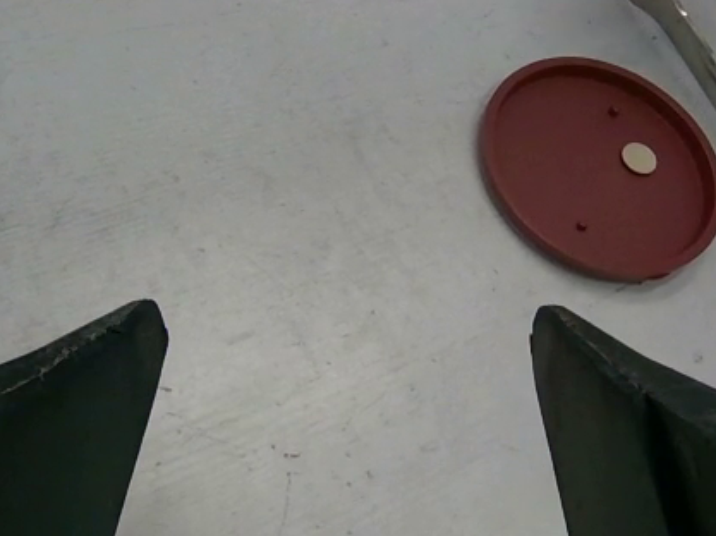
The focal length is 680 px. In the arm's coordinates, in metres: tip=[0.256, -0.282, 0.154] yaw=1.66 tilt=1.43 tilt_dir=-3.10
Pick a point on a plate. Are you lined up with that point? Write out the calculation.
Plate: at (570, 124)
Going straight down, the gripper lands at: (247, 460)
Gap right in the picture ≈ 0.166 m
Gap up in the picture ≈ 0.200 m
Picture right, in the arm's axes = (cos(yaw), sin(yaw)) = (cos(1.66), sin(1.66)) = (-0.089, 0.996)
Picture up, in the arm's axes = (-sin(yaw), cos(yaw)) = (-0.996, -0.089)
Move = gap right * picture right + gap up * picture up = 0.166 * (-0.089, 0.996) + 0.200 * (-0.996, -0.089) = (-0.214, 0.148) m
New position = tip + move = (0.256, -0.282) + (-0.214, 0.148) = (0.042, -0.134) m
Length of the move = sqrt((-0.214)^2 + 0.148^2) = 0.260 m
Lined up (within 0.02 m)? 0.260 >= 0.02, so no
